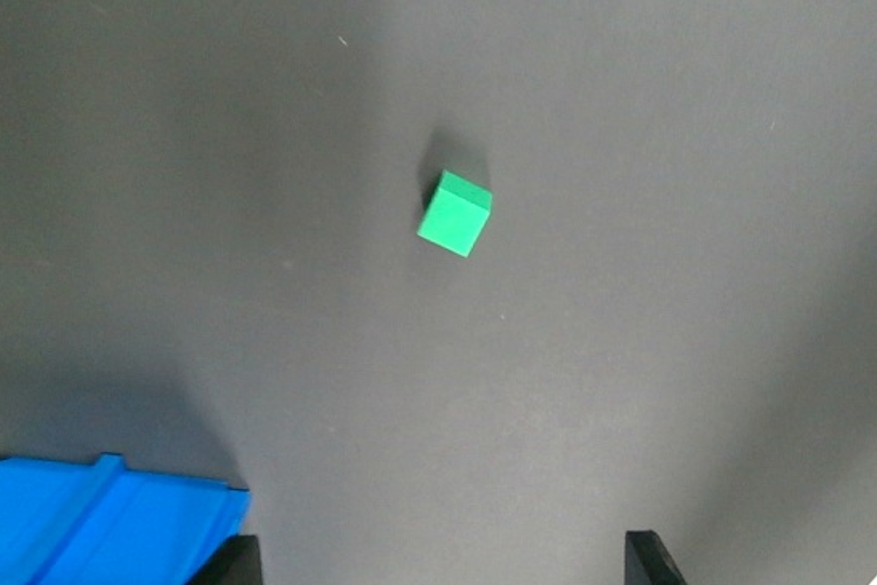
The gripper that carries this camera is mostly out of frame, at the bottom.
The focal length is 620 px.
- Check the wrist cam and decide if the hand goes up or down to aim at the green cube.
= up
- What depth does the camera see the green cube at in cm? Roughly is fine.
= 38
